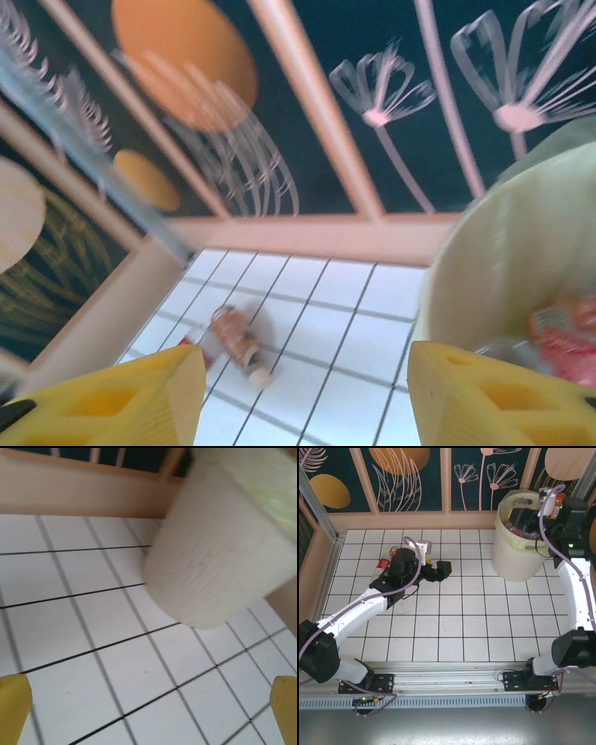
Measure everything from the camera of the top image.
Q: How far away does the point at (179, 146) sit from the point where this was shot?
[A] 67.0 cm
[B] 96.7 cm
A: [A] 67.0 cm
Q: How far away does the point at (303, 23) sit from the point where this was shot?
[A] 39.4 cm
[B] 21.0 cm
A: [A] 39.4 cm
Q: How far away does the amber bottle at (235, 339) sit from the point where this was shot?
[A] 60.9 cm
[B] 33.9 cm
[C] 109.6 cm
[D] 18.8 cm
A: [A] 60.9 cm
